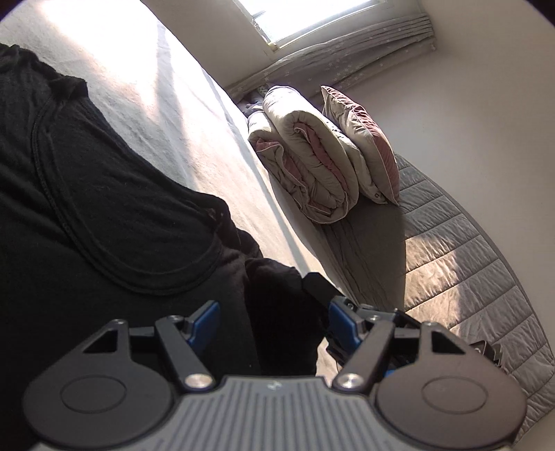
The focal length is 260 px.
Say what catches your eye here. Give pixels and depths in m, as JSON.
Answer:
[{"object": "black knit garment", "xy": [104, 194], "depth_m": 0.140}, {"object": "pillow", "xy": [364, 146], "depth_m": 0.925}, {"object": "pale bedsheet", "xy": [146, 104], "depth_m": 0.266}]

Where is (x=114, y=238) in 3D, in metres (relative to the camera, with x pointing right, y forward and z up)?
(-0.094, 0.133, 0.004)

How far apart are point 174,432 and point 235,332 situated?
158mm

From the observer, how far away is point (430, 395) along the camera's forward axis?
0.045 metres

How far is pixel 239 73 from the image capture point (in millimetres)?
1885

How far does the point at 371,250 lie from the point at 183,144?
0.883 meters

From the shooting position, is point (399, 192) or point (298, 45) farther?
point (298, 45)

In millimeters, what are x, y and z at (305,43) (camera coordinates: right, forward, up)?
(278, 1792, 1791)

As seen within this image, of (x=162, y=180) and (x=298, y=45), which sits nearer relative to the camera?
(x=162, y=180)

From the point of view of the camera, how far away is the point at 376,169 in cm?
98.8

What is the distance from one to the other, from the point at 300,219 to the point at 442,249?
0.611m

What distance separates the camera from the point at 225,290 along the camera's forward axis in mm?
215

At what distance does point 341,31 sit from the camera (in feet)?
5.665

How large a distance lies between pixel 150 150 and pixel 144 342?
0.207m

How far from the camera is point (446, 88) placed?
1.524 metres

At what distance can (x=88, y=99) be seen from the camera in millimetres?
154

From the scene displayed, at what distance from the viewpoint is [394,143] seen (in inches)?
58.04
